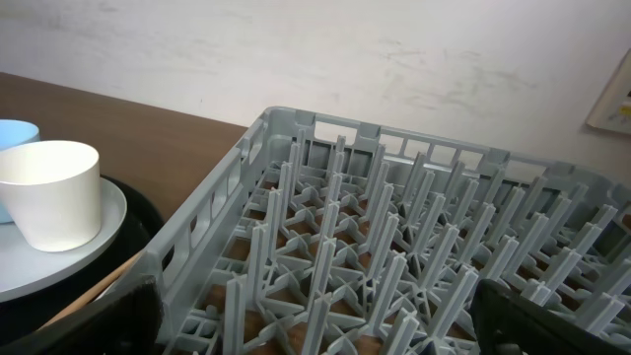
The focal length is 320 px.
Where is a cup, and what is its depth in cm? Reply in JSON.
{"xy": [49, 168], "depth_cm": 30.1}
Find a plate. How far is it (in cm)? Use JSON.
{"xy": [34, 269], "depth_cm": 27.7}
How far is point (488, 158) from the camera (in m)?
0.466
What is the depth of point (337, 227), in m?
0.378
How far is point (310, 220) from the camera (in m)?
0.385
